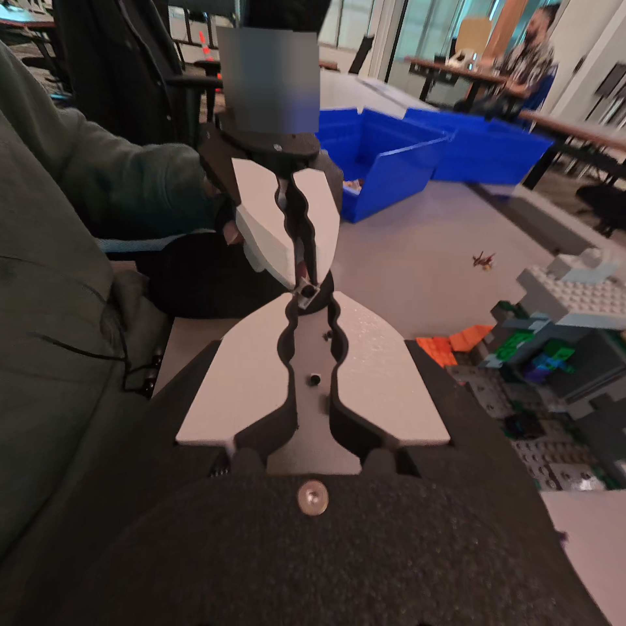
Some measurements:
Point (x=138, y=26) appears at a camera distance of 1003 millimetres.
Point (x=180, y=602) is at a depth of 38 millimetres.
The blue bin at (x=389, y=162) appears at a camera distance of 366 millimetres.
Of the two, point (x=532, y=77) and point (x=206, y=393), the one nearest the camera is point (x=206, y=393).
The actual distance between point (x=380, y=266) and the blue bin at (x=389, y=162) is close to 150 millimetres.
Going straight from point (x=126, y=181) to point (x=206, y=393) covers 300 millimetres.
